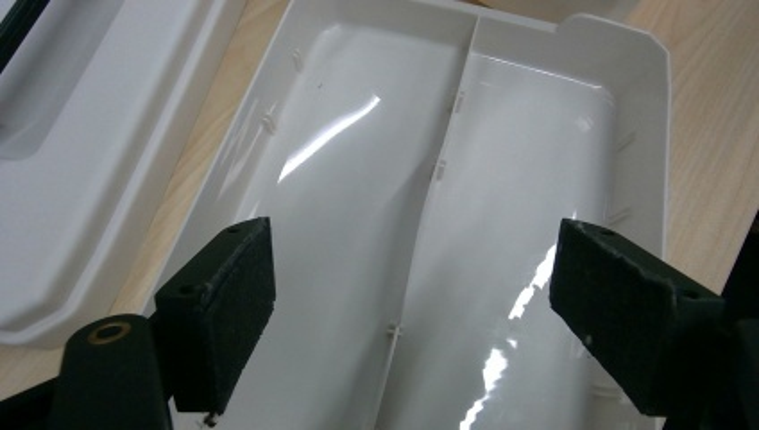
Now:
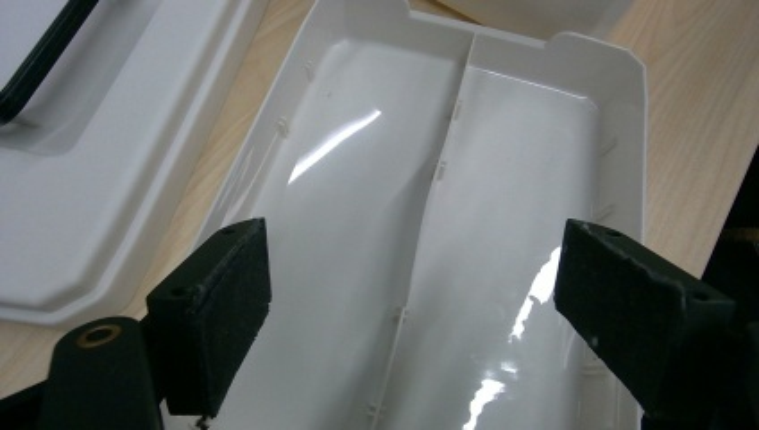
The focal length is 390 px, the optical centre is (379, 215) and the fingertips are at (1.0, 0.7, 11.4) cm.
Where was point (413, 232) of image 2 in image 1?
[411, 234]
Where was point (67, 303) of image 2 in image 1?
[34, 322]
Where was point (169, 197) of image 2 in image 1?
[146, 201]
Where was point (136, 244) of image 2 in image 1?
[110, 254]
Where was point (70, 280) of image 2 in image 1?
[36, 297]
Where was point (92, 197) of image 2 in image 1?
[59, 205]
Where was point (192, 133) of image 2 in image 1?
[169, 131]
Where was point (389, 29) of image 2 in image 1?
[384, 12]
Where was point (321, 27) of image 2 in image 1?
[308, 13]
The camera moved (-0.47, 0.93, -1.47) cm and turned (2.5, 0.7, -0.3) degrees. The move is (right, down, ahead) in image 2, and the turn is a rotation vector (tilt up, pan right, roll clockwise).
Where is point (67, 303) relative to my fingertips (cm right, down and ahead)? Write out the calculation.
Match in image 1: (34, 322)
Lens distortion: small
Corrected for the turn = (34, 322) rotated by (-2.5, -0.7, 0.3) degrees = (20, 340)
Shift in x = 20 - 67 = -47 px
Pixels from centre = 20 - 379 = -359 px
Depth = (focal length * move right - pixels from centre * move ahead) / shift = (390 * (-0.47) - (-359) * (-1.47)) / (-47) = (-183.3 - 527.73) / (-47) = -711.03 / (-47) = 15.1 cm
Right of the camera ~ -12.3 cm
Down from the camera ~ 3.5 cm
Offset = (right, down, depth) - fingertips = (-12.3, 3.5, 15.1) - (1.0, 0.7, 11.4) = (-13.3, 2.8, 3.7) cm
Would the fingertips close on that exact spot? no
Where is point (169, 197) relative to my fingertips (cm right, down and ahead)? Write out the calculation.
Match in image 1: (146, 201)
Lens distortion: small
Corrected for the turn = (146, 201) rotated by (-2.5, -0.7, 0.3) degrees = (140, 217)
Shift in x = 140 - 169 = -29 px
Pixels from centre = 140 - 379 = -239 px
Depth = (focal length * move right - pixels from centre * move ahead) / shift = (390 * (-0.47) - (-239) * (-1.47)) / (-29) = (-183.3 - 351.33) / (-29) = -534.63 / (-29) = 18.4 cm
Right of the camera = (x - centre x) * depth / focal length = (169 - 379) * 18.4 / 390 = -9.9 cm
Down from the camera = (y - centre y) * depth / focal length = (197 - 215) * 18.4 / 390 = -0.8 cm
Offset = (right, down, depth) - fingertips = (-9.9, -0.8, 18.4) - (1.0, 0.7, 11.4) = (-10.9, -1.5, 7.0) cm
Would the fingertips close on that exact spot? no
